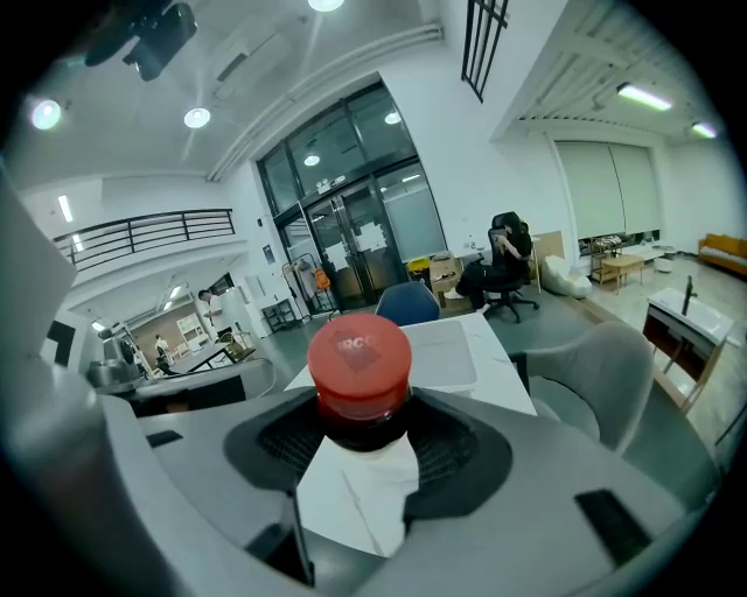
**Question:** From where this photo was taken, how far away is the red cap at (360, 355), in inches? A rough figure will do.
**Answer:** 4 inches

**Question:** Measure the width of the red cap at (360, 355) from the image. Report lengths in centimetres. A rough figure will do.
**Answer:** 6 centimetres

